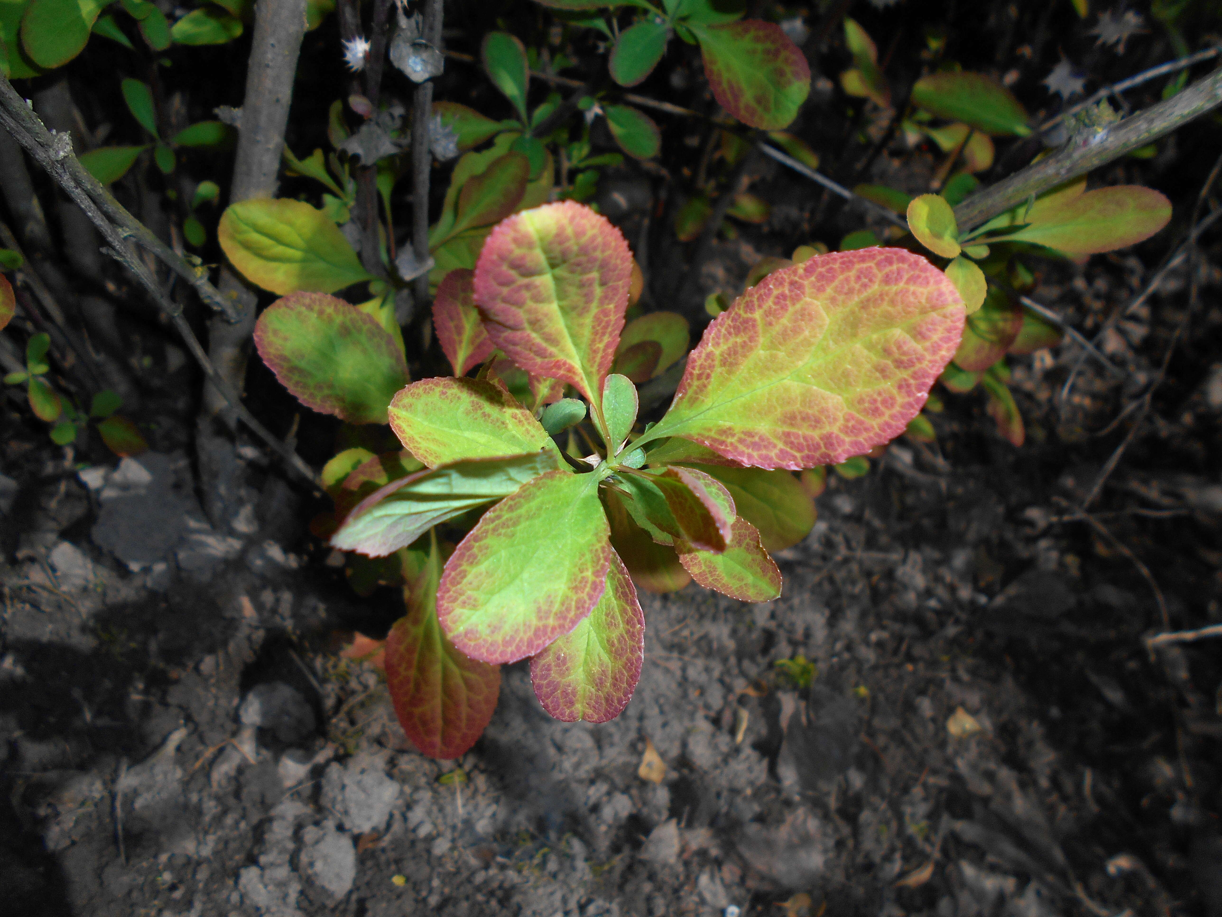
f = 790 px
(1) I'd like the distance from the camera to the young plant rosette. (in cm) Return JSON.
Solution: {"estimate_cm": 10.8}
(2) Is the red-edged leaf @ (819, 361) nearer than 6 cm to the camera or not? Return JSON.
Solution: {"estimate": false}
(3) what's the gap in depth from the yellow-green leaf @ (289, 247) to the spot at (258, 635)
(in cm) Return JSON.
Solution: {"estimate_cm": 4.9}
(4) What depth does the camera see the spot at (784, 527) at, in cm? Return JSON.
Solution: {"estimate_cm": 15.5}
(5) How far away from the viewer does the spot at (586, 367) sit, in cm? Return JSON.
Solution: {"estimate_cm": 10.5}
